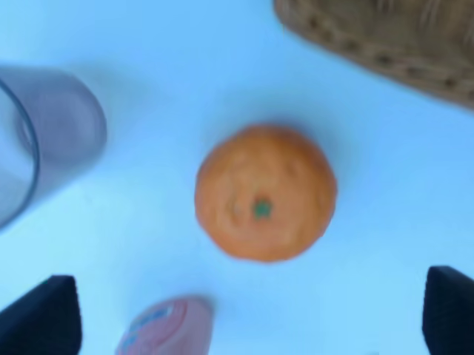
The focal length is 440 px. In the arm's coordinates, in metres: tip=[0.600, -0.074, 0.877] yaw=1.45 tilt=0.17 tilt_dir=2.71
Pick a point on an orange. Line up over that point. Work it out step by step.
Orange: pixel (266, 192)
Spot straight below the gripper: (235, 203)
Offset right in the image: about 0.015 m
Offset up in the image: about 0.005 m
Image right, in the arm's axes = (cos(yaw), sin(yaw)) = (cos(1.45), sin(1.45)) = (0.121, 0.993)
Image up, in the arm's axes = (-sin(yaw), cos(yaw)) = (-0.993, 0.121)
Move = offset right * image right + offset up * image up = 0.015 * (0.121, 0.993) + 0.005 * (-0.993, 0.121) = (-0.003, 0.015) m
Goal = tip + move = (0.600, -0.074) + (-0.003, 0.015) = (0.597, -0.059) m
Distance to move = sqrt((-0.003)^2 + 0.015^2) = 0.015 m
Already lined up (within 0.02 m)? 0.015 < 0.02, so yes
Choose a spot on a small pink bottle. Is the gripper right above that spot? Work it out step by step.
Small pink bottle: pixel (167, 325)
Spot straight below the gripper: (235, 203)
Offset right in the image: about -0.037 m
Offset up in the image: about -0.078 m
Image right, in the arm's axes = (cos(yaw), sin(yaw)) = (cos(1.45), sin(1.45)) = (0.121, 0.993)
Image up, in the arm's axes = (-sin(yaw), cos(yaw)) = (-0.993, 0.121)
Move = offset right * image right + offset up * image up = -0.037 * (0.121, 0.993) + (-0.078) * (-0.993, 0.121) = (0.073, -0.046) m
Goal = tip + move = (0.600, -0.074) + (0.073, -0.046) = (0.673, -0.120) m
Distance to move = sqrt(0.073^2 + (-0.046)^2) = 0.086 m
Lined up (within 0.02 m)? 0.086 >= 0.02, so no
